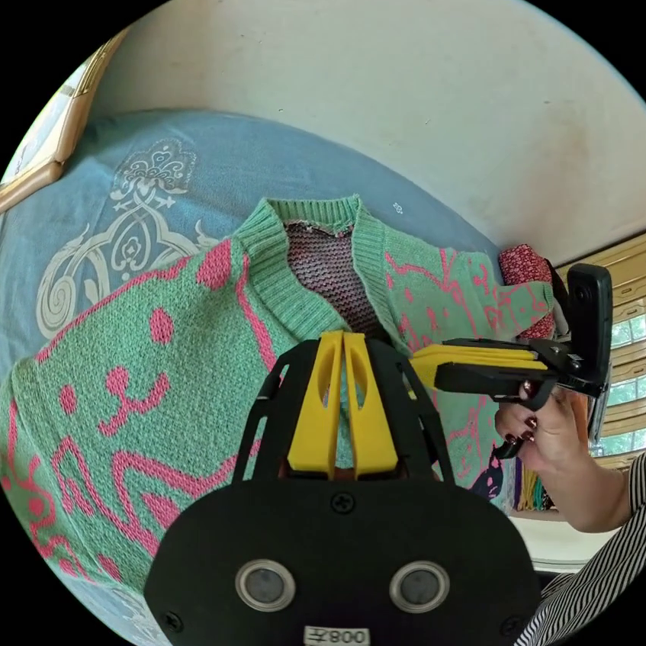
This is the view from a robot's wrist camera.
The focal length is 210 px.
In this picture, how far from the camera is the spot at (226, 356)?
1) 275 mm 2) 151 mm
2
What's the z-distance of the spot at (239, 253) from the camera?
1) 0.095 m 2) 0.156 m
2
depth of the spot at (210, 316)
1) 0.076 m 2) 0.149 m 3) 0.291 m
2
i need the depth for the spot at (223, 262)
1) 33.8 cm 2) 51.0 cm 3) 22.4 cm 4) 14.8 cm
4
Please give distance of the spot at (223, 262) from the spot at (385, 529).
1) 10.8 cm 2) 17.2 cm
2
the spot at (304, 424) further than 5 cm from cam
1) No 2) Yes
2
